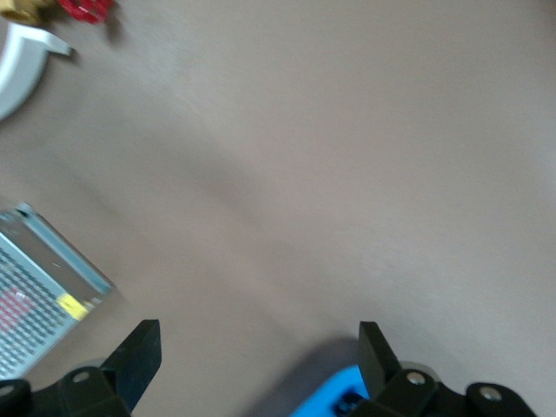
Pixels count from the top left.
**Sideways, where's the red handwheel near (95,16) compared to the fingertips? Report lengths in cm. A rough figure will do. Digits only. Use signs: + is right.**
-12

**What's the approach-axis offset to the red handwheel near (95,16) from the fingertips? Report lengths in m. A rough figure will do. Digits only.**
0.09

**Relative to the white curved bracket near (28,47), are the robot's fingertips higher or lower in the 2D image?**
Lower.

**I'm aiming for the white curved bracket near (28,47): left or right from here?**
left

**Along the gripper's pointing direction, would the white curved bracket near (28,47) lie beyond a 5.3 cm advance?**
Yes.

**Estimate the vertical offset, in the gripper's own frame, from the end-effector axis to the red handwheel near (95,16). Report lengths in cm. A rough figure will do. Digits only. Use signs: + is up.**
19

